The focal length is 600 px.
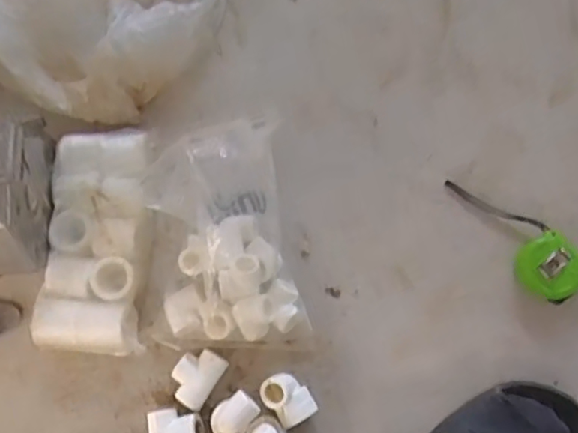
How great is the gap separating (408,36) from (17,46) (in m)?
0.444

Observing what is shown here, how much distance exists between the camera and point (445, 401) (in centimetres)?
60.9

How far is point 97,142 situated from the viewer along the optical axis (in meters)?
0.636

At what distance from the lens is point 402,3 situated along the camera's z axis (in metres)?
0.705

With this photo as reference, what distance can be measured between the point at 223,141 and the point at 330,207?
144mm

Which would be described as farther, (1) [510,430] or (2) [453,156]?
(2) [453,156]

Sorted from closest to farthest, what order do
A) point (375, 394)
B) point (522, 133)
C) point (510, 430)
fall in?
point (510, 430) < point (375, 394) < point (522, 133)

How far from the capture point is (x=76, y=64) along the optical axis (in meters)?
0.679

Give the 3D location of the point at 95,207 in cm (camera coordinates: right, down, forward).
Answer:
(-19.6, -0.9, 61.0)

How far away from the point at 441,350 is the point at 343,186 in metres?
0.204

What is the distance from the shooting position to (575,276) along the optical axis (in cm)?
60.5

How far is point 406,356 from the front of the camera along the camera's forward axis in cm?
61.9

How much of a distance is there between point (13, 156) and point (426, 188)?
41.8 cm

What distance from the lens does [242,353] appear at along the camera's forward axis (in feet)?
2.019

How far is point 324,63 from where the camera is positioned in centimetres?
69.3

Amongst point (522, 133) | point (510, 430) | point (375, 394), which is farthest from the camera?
point (522, 133)

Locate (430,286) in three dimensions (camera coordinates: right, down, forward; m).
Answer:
(0.152, 0.075, 0.633)

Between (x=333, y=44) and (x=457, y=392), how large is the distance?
0.412 m

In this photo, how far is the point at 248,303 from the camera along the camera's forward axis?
0.574 m

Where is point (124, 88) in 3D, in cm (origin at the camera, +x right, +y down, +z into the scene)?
(-17.9, -13.9, 65.0)

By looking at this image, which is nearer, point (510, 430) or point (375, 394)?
point (510, 430)

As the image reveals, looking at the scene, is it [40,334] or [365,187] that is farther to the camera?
[365,187]

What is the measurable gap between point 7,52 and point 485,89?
53.7cm
